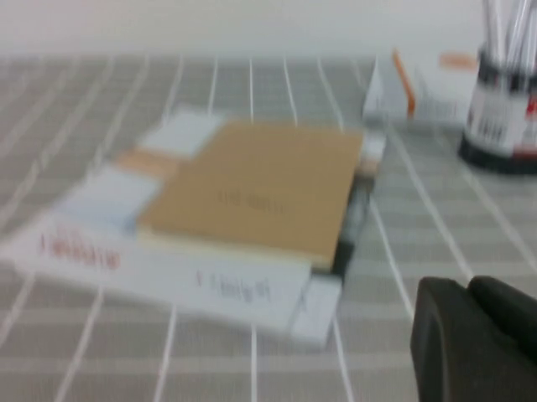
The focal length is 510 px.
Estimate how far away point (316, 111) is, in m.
0.572
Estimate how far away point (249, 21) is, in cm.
72.1
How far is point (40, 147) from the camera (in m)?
0.504
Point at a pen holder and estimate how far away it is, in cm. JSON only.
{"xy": [503, 134], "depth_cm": 44.1}
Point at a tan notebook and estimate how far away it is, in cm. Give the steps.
Location: (260, 188)
Opposite edges: (180, 165), (347, 202)
Size in the image = √((347 − 180)² + (202 − 165)²) = 171 px
Actual size ≈ 14.6 cm
Depth = focal length × actual size / size in the image = 510 × 14.6 / 171 = 43.5 cm
